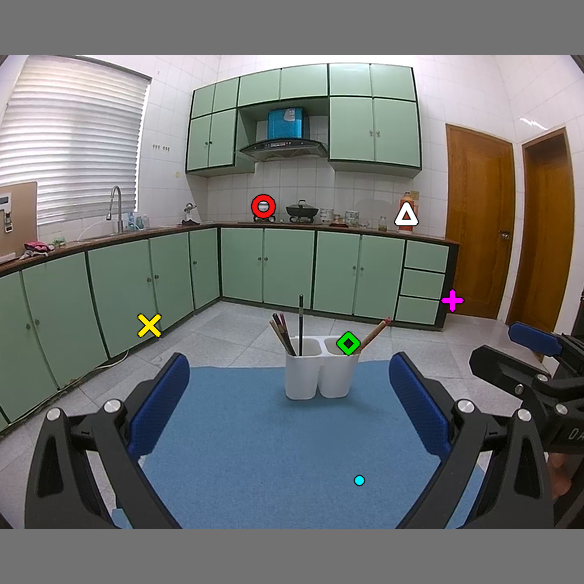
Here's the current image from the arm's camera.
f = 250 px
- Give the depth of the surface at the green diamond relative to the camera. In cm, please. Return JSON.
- {"estimate_cm": 51}
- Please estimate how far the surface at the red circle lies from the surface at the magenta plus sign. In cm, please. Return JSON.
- {"estimate_cm": 220}
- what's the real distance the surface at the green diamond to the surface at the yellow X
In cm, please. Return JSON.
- {"estimate_cm": 150}
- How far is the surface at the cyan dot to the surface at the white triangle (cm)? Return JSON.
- {"estimate_cm": 189}
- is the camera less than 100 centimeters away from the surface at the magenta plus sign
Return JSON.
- {"estimate": false}
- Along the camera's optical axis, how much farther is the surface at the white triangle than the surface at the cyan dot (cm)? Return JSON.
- {"estimate_cm": 144}
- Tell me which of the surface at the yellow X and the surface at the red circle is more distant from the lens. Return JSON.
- {"estimate": "surface at the red circle"}
